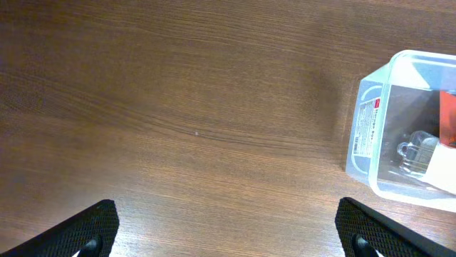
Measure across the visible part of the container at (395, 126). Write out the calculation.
Real span ≈ 18.0 cm
Opposite edges: (400, 52), (400, 200)
Span in the image = 200 - 52 = 148 px
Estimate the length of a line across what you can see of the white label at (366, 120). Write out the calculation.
Real span ≈ 7.7 cm
Opposite edges: (361, 155), (369, 100)
Span in the image = √((369 - 361)² + (155 - 100)²) = 56 px
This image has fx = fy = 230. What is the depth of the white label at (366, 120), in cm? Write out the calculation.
Depth = focal length × real span / span in the image = 230 × 7.7 / 56 = 31.6 cm
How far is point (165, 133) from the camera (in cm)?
39.7
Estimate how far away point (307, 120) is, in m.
0.39
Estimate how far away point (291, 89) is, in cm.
38.9
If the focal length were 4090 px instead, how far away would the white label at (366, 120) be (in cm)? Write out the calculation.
Depth = focal length × real span / span in the image = 4090 × 7.7 / 56 = 562.4 cm
